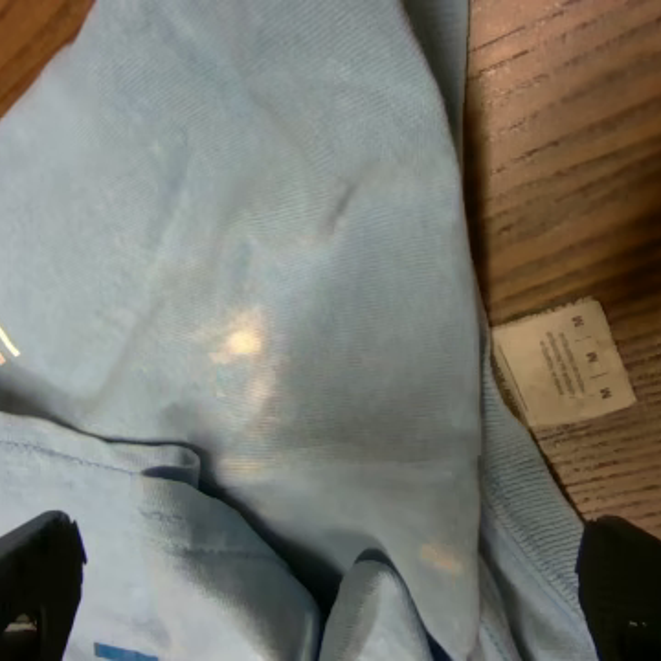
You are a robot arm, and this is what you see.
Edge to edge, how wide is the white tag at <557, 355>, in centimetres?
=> 2.3 cm.
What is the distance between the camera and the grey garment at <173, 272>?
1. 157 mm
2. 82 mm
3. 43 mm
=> 1.
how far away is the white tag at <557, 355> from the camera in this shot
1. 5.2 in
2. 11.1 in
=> 1.
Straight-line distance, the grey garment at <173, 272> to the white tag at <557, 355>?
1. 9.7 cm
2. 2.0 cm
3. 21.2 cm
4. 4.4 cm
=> 1.
